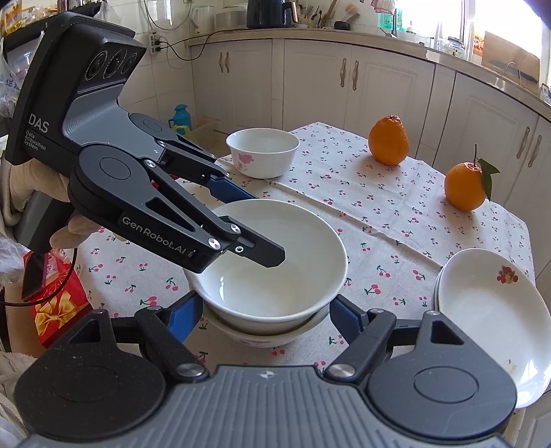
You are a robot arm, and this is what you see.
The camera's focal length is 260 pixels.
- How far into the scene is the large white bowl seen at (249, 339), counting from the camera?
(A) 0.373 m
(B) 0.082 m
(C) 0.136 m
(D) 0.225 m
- (C)
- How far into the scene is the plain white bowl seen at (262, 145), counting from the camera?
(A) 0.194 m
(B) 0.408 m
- (B)
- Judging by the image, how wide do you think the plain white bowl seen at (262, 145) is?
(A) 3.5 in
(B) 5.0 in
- (A)
